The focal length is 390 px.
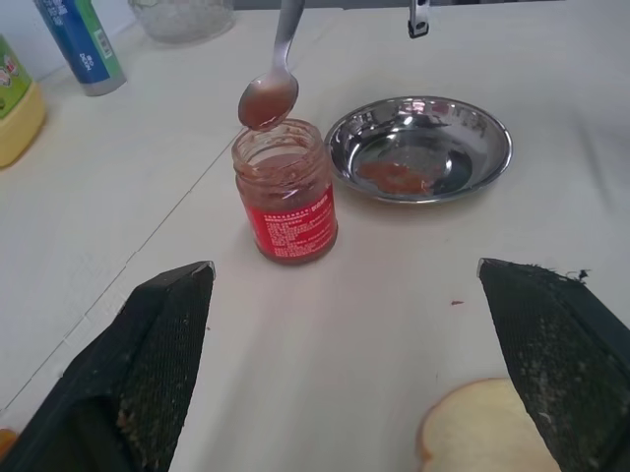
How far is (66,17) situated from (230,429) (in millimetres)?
494

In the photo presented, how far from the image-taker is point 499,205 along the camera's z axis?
0.903 feet

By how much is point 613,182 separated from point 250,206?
25.6 centimetres

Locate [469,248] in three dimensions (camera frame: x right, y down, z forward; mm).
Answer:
(100, 6, 253)

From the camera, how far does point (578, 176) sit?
28.3cm

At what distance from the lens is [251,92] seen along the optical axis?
204 millimetres

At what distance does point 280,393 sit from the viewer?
0.672 feet

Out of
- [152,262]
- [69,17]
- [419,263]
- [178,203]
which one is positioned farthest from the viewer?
[69,17]

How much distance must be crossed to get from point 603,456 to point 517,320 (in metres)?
0.028

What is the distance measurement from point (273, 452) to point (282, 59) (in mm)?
198

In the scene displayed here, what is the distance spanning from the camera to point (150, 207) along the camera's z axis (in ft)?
1.072

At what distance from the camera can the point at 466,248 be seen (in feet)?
0.832

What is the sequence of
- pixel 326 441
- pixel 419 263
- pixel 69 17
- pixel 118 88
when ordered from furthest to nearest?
pixel 118 88, pixel 69 17, pixel 419 263, pixel 326 441

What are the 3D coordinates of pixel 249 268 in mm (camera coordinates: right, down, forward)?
(-45, 20, 267)

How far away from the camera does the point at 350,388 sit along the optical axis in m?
0.201

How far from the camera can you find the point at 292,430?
0.191 m

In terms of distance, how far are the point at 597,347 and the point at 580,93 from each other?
0.385 m

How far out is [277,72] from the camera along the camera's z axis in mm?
201

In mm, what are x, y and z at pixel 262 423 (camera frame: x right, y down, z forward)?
(-27, 93, 195)

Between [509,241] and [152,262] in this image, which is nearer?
[509,241]

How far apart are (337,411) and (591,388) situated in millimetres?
150

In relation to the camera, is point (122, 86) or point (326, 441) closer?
point (326, 441)

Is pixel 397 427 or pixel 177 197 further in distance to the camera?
pixel 177 197
